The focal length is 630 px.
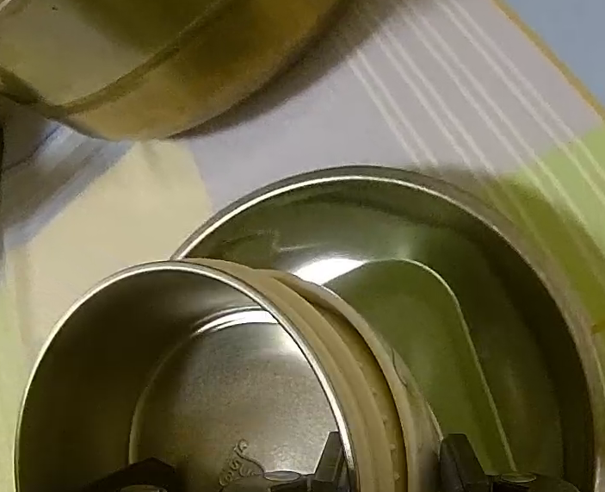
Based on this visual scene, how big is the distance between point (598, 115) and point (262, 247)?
5.84 inches

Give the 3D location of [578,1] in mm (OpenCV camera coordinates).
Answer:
(120, -113, 257)

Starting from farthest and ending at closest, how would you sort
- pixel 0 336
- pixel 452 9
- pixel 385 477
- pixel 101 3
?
pixel 0 336 → pixel 452 9 → pixel 101 3 → pixel 385 477

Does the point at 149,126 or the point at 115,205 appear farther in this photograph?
the point at 115,205

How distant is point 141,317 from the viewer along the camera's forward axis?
17.3 cm

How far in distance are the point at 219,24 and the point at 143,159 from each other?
0.128 metres

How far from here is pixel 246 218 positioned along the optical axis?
271 millimetres

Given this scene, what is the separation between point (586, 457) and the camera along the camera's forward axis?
17.3 centimetres

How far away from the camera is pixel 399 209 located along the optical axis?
0.237 metres

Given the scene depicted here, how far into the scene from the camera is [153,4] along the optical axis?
0.816ft

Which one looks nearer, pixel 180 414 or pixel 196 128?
pixel 180 414

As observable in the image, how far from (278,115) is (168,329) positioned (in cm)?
17.6

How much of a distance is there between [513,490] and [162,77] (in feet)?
0.790

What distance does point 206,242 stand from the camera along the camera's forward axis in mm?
279

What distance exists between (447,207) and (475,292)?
0.031 metres

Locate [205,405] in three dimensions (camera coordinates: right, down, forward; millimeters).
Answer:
(-28, 45, 179)

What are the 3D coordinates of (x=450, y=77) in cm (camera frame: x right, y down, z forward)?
(6.5, -7.7, 27.9)

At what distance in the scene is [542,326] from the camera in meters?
0.195

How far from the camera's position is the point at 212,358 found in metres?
0.179

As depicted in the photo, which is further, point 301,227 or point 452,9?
point 452,9

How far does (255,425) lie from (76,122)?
21.8cm

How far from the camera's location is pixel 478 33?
279 mm

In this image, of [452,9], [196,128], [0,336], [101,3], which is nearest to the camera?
[101,3]
